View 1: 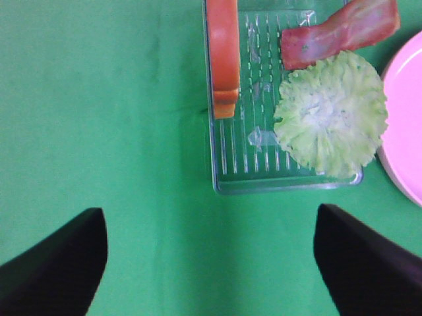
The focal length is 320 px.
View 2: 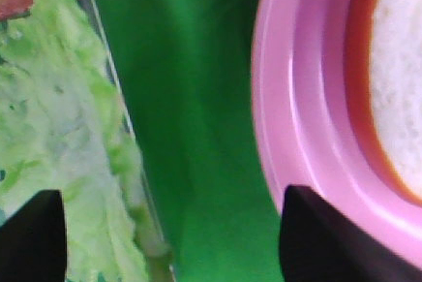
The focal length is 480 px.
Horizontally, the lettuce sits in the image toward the left.
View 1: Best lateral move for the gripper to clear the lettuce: left.
